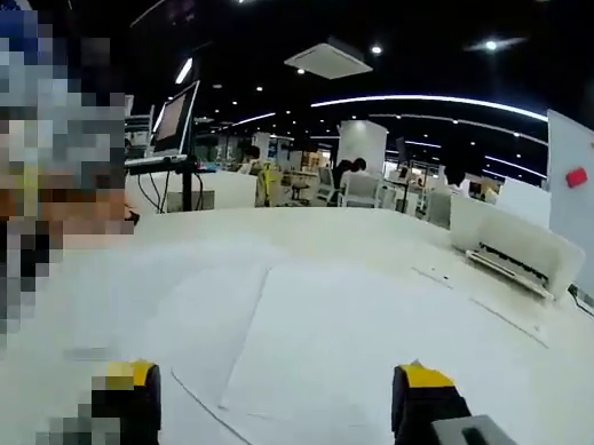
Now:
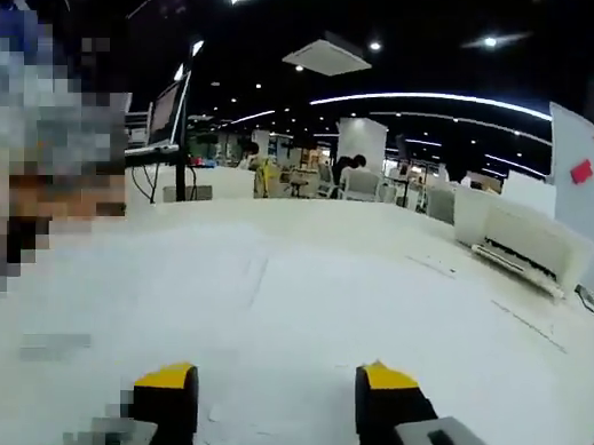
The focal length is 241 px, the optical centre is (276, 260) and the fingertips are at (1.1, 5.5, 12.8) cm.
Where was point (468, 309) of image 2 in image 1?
[458, 313]
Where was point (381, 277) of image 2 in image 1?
[381, 286]
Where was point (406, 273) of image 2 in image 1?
[404, 282]
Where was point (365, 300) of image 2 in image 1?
[368, 307]
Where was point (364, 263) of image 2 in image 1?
[366, 274]
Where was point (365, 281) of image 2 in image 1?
[368, 291]
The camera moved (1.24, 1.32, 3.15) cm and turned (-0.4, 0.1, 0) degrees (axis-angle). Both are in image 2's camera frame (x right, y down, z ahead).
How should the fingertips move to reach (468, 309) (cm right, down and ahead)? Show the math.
Match in image 1: (458, 313)
Lens distortion: too large to triangulate
Depth ≈ 19.7 cm
Right of the camera ≈ 21.0 cm
Down from the camera ≈ 5.4 cm
Offset = (right, down, depth) − fingertips = (21.0, 5.4, 19.7) − (1.1, 5.5, 12.8) = (19.9, -0.1, 6.9) cm
If I closed now, would that point be between the fingertips? no
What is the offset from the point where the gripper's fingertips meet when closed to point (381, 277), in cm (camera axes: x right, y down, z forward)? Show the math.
Match in image 1: (381, 286)
Lens distortion: small
With the camera's turn undone = (381, 286) rotated by (0.4, -0.1, 0) degrees = (380, 284)
Parallax in y = 284 − 277 = 7 px, too small to triangulate
Depth ≈ 25.5 cm
Right of the camera ≈ 12.0 cm
Down from the camera ≈ 1.9 cm
Offset = (right, down, depth) − fingertips = (12.0, 1.9, 25.5) − (1.1, 5.5, 12.8) = (10.9, -3.6, 12.7) cm
If I closed now, would that point be between the fingertips? no
